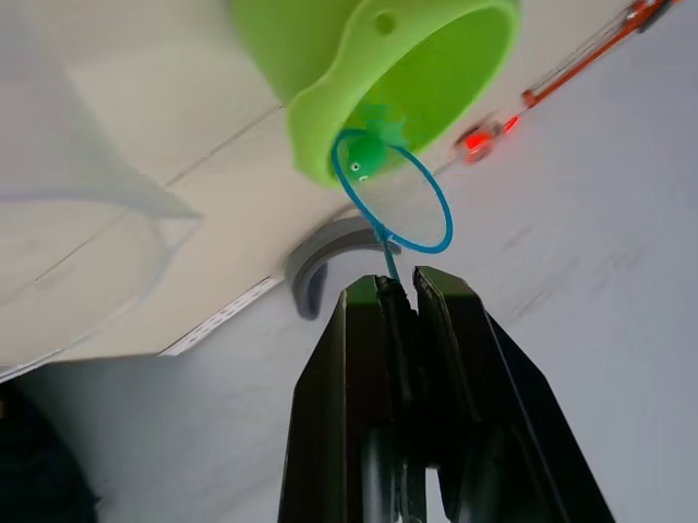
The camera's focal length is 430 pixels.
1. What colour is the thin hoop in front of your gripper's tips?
The thin hoop is blue.
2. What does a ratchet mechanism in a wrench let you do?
It lets you keep turning a fastener in one direction by swinging the handle back and forth without lifting the wrench off.
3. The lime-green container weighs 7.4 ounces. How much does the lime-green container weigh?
7.4 ounces
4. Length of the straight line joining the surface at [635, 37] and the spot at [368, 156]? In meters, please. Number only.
0.559
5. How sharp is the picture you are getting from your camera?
Somewhat soft and slightly blurry
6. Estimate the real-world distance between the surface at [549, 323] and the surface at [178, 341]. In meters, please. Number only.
0.512
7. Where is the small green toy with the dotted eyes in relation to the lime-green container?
The small green toy is at the mouth of the lime-green container, partly inside it.
